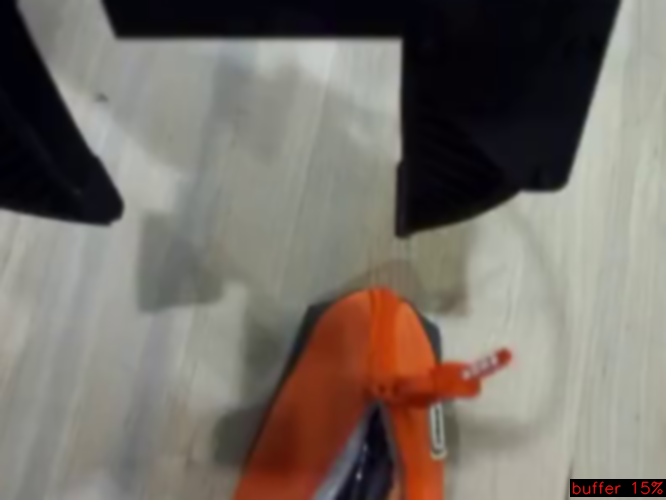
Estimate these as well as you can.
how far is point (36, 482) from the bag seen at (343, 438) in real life It's about 7.7 inches.
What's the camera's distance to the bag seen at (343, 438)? The depth is 10.1 inches.
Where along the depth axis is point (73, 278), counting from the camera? 14.5 inches, roughly.
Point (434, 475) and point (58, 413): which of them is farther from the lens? I'd go with point (58, 413).
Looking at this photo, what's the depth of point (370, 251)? I'd estimate 14.2 inches.
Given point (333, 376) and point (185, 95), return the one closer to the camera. point (333, 376)
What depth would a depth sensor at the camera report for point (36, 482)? Roughly 13.9 inches from the viewpoint.
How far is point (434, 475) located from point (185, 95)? They're about 10.3 inches apart.
